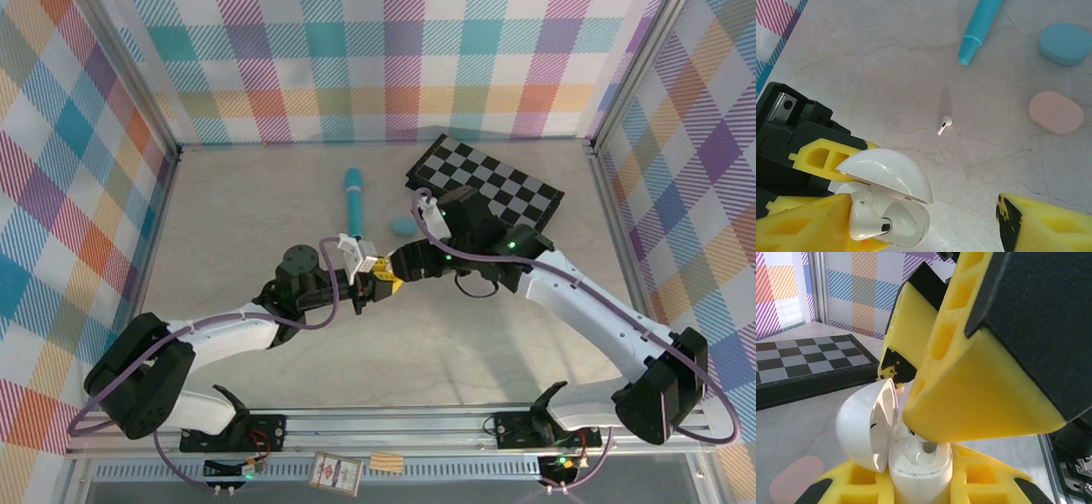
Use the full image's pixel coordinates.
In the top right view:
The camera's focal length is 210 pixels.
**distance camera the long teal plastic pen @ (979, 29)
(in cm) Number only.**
30.0

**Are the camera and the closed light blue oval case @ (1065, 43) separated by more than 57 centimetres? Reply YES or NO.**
NO

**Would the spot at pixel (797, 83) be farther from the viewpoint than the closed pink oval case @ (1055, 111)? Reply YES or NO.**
YES

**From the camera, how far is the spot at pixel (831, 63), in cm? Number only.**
45.4

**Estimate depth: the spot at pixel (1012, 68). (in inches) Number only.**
11.7

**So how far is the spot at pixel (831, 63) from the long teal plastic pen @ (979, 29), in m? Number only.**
0.324

